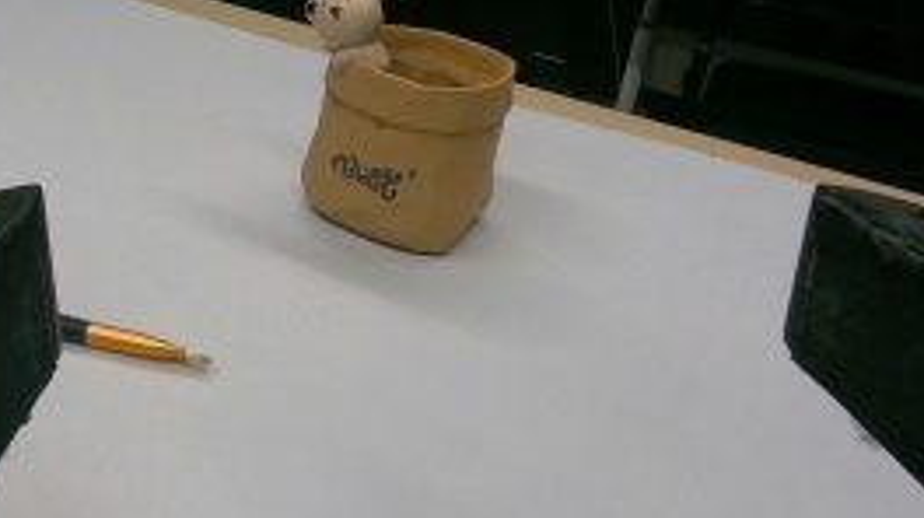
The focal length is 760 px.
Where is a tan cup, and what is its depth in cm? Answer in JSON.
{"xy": [400, 155], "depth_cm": 30.2}
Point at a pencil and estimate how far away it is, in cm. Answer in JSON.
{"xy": [82, 330], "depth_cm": 25.2}
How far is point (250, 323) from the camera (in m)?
0.274
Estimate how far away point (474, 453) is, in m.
0.230
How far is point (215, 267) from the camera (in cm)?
30.2
